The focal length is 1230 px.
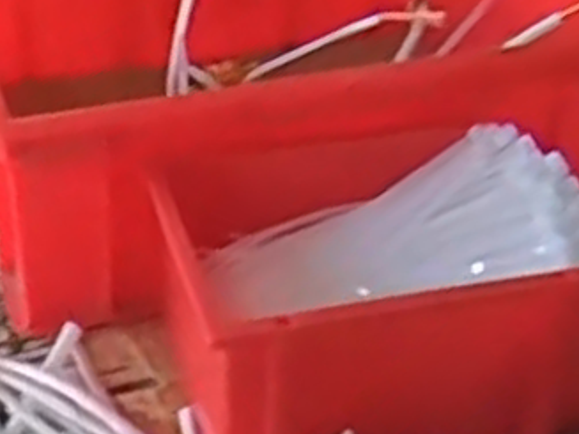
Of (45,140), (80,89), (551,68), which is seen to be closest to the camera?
(45,140)

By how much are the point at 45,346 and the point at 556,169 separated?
1.011 feet

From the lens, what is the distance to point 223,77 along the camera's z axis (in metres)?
0.94

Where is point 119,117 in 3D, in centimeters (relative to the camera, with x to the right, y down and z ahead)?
(-9.1, -5.3, 65.3)

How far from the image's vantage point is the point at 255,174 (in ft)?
2.25

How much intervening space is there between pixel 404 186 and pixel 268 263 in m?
0.09

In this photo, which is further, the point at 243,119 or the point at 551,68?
the point at 551,68

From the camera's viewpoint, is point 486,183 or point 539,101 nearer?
point 486,183

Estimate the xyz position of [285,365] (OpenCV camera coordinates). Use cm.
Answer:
(-0.2, 6.8, 56.8)

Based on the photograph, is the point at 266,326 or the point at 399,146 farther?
the point at 399,146

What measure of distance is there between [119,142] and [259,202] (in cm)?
8.8

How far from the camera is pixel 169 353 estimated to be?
713mm

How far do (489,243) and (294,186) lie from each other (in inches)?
4.43

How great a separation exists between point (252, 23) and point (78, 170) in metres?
0.44

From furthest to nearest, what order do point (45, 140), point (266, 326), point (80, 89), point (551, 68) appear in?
1. point (80, 89)
2. point (551, 68)
3. point (45, 140)
4. point (266, 326)

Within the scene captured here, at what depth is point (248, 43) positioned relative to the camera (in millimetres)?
1086

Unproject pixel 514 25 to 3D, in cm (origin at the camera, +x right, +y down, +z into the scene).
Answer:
(17.2, -14.7, 94.5)

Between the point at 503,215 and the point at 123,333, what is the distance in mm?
228

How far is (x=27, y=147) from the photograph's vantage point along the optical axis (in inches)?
25.72

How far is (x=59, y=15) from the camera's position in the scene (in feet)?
3.14

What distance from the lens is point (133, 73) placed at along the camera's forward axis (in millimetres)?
989

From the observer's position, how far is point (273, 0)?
106.6cm

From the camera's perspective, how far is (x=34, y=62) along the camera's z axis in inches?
38.18
